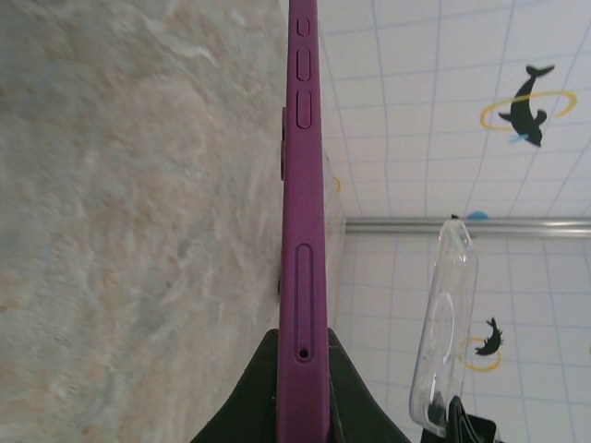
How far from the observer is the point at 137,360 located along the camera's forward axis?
22.2 cm

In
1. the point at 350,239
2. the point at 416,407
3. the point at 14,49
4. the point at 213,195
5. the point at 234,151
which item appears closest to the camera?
the point at 14,49

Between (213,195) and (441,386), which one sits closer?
(441,386)

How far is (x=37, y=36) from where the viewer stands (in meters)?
0.162

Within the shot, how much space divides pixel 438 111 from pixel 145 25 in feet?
1.621

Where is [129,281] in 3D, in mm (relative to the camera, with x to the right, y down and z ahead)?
(-99, 35, 216)

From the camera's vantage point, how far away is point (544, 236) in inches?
31.84

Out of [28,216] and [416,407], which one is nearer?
[28,216]

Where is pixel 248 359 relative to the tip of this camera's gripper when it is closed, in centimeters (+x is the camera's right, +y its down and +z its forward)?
(-4.9, 10.8, 27.9)

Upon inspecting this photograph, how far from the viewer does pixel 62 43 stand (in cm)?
17.4

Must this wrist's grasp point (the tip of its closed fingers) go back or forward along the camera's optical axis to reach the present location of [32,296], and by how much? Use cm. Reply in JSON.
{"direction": "forward", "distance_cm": 6.5}

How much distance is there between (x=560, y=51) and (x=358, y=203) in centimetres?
48.2

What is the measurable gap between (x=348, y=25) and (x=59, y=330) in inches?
18.99

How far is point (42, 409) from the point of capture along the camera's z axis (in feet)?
0.541

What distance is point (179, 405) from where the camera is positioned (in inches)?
10.33

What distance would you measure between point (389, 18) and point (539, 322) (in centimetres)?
66.3

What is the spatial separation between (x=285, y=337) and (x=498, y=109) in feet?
2.069

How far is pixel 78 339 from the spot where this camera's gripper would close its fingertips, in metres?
0.144

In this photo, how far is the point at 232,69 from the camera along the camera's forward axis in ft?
1.103

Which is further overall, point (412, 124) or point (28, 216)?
point (412, 124)

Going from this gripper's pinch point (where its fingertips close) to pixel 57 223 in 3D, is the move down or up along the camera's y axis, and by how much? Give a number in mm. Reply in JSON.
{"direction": "up", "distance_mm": 33}

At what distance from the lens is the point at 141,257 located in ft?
0.740

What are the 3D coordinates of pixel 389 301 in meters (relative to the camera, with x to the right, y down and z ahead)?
(0.220, 0.181, 0.841)

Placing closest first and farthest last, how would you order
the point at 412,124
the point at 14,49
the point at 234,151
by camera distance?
the point at 14,49 < the point at 234,151 < the point at 412,124

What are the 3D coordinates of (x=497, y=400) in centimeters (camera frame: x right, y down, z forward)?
(39.3, 34.3, 69.4)

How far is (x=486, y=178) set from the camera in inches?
28.31

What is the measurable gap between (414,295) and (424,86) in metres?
0.476
